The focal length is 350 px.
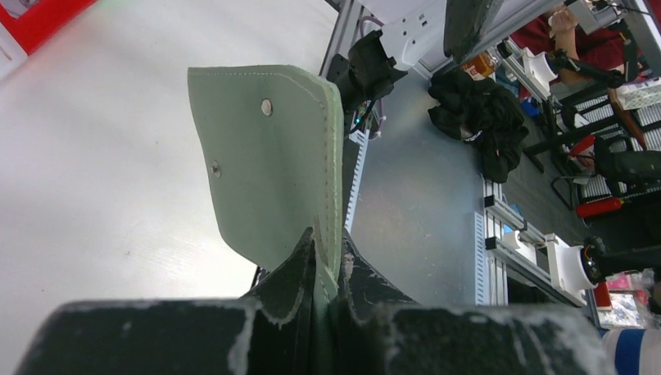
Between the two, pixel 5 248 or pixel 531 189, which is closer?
pixel 5 248

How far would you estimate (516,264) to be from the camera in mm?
835

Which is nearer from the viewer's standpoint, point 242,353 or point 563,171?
point 242,353

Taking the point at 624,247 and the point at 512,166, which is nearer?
the point at 512,166

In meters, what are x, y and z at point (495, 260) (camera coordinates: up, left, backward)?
(-0.167, -0.376, -0.805)

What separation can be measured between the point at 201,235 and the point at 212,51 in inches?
10.80

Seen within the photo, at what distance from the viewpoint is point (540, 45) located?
1.38 m

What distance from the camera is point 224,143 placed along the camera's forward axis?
0.17 metres

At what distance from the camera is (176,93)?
460 millimetres

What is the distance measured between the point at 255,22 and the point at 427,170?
17.48 inches

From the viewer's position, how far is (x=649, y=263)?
79.8 centimetres

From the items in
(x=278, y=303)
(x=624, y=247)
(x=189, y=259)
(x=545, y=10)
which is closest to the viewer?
(x=278, y=303)

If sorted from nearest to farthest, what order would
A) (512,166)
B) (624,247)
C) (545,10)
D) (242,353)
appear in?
(242,353)
(545,10)
(512,166)
(624,247)

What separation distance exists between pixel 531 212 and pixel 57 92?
3.38 meters

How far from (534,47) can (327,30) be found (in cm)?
108.5

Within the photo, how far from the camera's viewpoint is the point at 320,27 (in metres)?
0.69

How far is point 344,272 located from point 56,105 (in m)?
0.42

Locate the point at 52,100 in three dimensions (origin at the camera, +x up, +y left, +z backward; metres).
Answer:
(0.092, 0.294, -0.371)

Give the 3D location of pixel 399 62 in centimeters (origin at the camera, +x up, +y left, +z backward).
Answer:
(18.1, -10.0, -51.7)

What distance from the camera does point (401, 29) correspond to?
0.50 metres

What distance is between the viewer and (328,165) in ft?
0.38

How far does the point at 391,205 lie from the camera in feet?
2.12

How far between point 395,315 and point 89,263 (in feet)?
1.31
